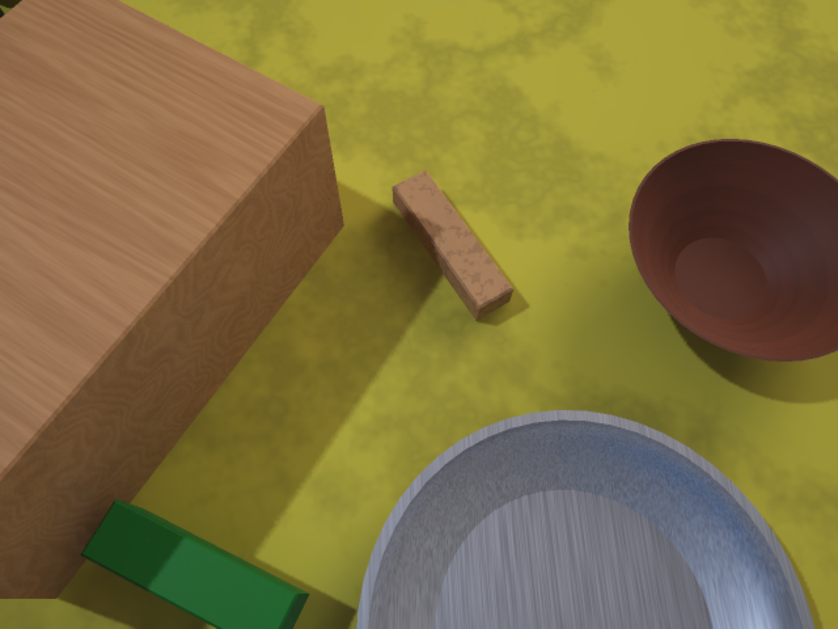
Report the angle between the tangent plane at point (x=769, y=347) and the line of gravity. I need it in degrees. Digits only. 41
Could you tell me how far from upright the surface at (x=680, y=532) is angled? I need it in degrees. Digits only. 68
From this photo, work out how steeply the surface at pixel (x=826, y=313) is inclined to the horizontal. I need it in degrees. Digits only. 47
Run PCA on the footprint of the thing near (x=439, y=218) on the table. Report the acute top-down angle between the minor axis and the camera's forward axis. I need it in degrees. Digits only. 58
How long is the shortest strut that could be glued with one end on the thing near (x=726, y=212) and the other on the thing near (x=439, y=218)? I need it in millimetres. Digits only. 43
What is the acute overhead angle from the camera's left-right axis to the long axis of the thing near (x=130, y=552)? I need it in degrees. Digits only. 25
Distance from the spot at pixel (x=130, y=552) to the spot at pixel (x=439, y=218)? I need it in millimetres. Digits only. 153
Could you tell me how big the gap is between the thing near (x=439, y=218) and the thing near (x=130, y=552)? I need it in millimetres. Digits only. 111
